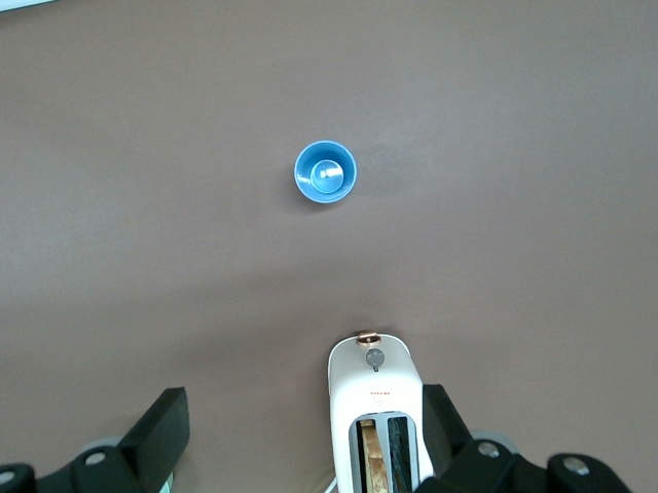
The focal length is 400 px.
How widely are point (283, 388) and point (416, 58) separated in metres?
0.580

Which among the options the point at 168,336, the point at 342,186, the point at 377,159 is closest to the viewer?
the point at 342,186

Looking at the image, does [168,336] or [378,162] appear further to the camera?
[168,336]

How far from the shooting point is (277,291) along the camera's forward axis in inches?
25.98

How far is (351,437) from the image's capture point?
1.721 feet

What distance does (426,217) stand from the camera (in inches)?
25.10

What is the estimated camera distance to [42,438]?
70.8cm

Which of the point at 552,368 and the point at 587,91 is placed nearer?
the point at 587,91

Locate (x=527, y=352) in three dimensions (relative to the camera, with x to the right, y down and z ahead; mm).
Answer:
(328, 175, 661)

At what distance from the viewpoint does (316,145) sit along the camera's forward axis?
534 mm

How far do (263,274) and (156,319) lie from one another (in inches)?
7.93

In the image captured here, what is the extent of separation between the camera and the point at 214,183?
0.640 m

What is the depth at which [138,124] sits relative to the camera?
24.86 inches

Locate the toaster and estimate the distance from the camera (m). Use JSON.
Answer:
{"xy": [374, 412], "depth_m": 0.517}

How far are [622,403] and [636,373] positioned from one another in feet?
0.186

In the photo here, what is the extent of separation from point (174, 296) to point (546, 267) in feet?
2.018

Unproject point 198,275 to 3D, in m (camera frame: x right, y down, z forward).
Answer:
(-0.220, 0.046, 0.660)

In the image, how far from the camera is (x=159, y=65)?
2.030 ft
